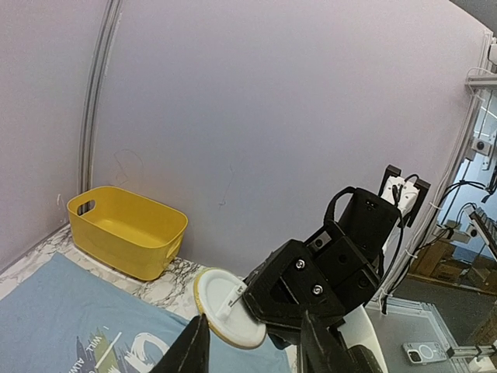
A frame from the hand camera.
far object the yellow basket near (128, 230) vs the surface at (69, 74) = The yellow basket near (128, 230).
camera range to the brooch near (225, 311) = 0.10 m.
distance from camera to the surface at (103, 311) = 0.45 m.
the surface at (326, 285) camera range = 0.17 m.
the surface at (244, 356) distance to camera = 0.46 m.
